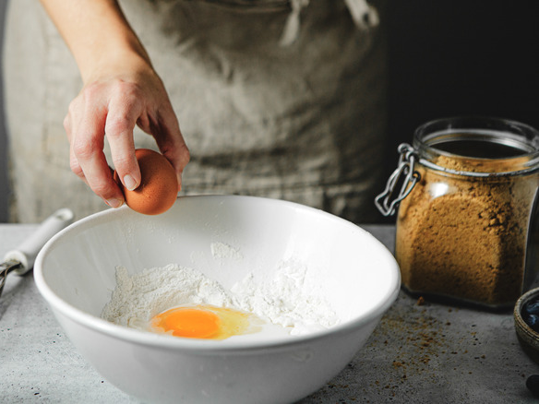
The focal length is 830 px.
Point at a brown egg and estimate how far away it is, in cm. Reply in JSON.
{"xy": [152, 184], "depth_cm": 67.1}
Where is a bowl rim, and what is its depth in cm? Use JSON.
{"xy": [209, 344], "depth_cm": 50.2}
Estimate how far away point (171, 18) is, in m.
0.973
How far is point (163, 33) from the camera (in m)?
0.979
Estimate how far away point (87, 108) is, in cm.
67.8
